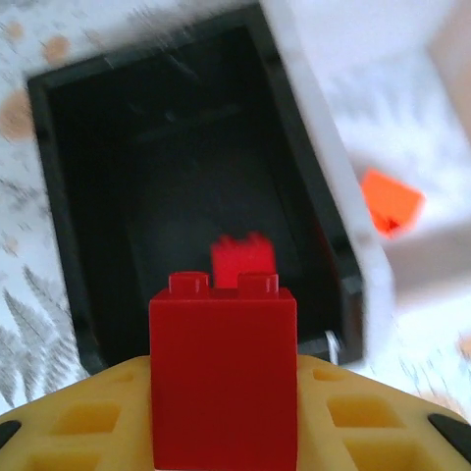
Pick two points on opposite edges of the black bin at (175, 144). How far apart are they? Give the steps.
Real size ~ 11.7 cm
Edges: (56, 232), (324, 179)
Size in pixels = sqrt((324 - 56)**2 + (232 - 179)**2) = 273 px
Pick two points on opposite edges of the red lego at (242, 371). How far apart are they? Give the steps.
Real size ~ 2.9 cm
Edges: (151, 371), (295, 371)
Size in pixels = 295 - 151 = 144 px
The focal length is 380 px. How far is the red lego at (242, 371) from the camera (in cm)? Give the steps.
Depth = focal length * real size / size in pixels = 380 * 2.9 / 144 = 7.7 cm
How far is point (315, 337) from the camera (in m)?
0.18
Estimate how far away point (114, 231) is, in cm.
21.7
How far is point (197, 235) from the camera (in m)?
0.24
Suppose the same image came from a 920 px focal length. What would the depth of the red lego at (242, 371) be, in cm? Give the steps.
Depth = focal length * real size / size in pixels = 920 * 2.9 / 144 = 18.5 cm
